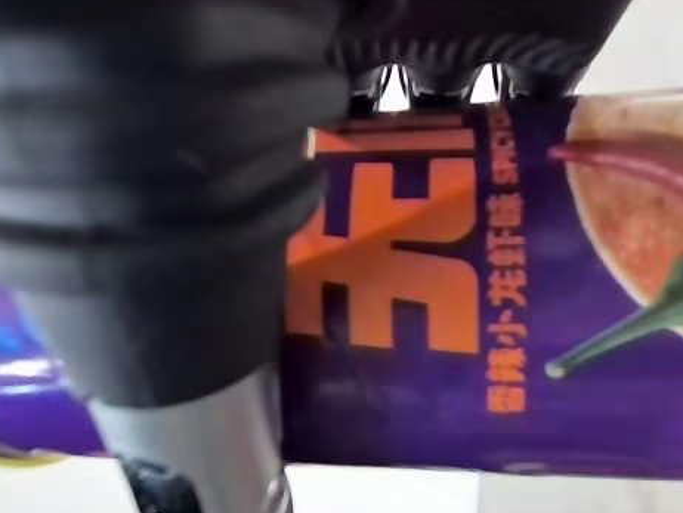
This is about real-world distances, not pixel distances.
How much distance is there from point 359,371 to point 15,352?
0.067m

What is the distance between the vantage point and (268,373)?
0.235 ft

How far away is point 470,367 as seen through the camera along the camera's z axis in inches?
3.00

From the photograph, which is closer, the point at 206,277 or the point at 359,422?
the point at 206,277

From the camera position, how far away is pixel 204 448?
6.8 centimetres

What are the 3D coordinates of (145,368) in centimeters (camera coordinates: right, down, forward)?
(-2.7, 1.5, 6.1)

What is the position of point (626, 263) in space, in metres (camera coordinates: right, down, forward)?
(0.048, 0.001, 0.075)

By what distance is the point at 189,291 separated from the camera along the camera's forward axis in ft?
0.185

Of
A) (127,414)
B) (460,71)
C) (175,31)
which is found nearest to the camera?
(175,31)

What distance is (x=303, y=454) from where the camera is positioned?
85 millimetres

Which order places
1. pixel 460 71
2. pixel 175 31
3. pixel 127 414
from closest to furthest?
pixel 175 31 → pixel 127 414 → pixel 460 71

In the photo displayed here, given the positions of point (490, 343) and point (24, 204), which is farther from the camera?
point (490, 343)

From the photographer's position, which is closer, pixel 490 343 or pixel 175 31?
pixel 175 31

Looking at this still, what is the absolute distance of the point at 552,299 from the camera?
0.076 meters

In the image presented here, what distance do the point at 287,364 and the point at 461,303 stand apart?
33 mm

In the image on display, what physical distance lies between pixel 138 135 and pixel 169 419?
0.132ft

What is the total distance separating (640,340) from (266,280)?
0.062 m

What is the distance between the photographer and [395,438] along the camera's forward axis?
80 mm

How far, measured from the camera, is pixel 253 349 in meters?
0.067

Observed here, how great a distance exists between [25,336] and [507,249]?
92 mm

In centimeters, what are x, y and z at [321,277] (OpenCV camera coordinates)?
(-0.4, 0.4, 8.3)

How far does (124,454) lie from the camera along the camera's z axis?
0.070m
